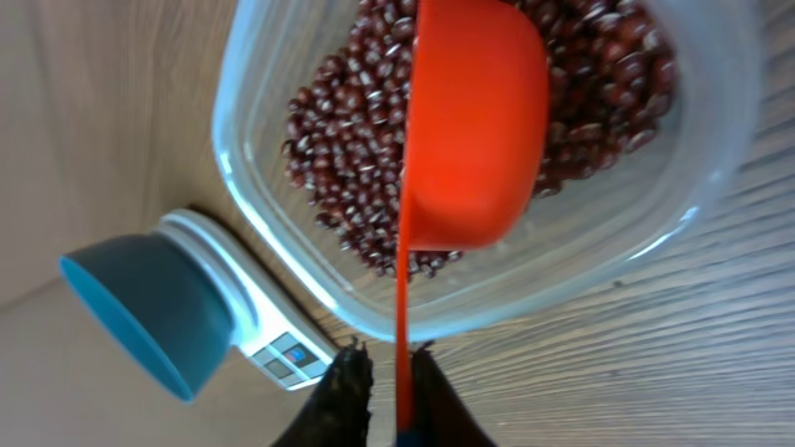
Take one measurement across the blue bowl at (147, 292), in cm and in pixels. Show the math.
Physical size ≈ 13.9 cm
Endpoints: (101, 243), (217, 366)
Size in the image = sqrt((217 - 101)^2 + (366 - 243)^2) = 169 px
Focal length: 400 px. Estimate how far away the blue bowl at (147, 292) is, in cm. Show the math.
Distance = focal length * physical size / size in the image = 400 * 13.9 / 169 = 32.9 cm
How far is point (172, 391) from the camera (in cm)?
38.9
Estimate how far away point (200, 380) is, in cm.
33.6
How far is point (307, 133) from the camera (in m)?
0.166
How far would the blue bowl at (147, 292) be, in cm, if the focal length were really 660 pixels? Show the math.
Distance = focal length * physical size / size in the image = 660 * 13.9 / 169 = 54.3 cm
